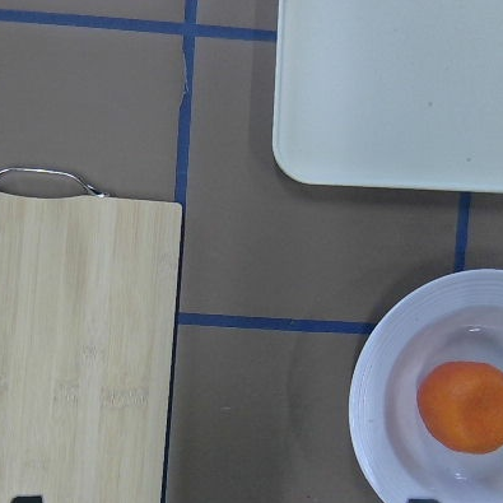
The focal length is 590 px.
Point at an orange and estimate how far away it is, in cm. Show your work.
Position in the image: (470, 405)
Edge pixels: (470, 362), (470, 452)
Apparent size = 452 - 362 = 90 px
Physical size ~ 6.9 cm
Depth = focal length * physical size / apparent size = 590 * 6.9 / 90 = 45.2 cm
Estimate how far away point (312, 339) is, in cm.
50.5
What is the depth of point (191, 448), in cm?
50.4
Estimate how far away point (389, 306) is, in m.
0.505
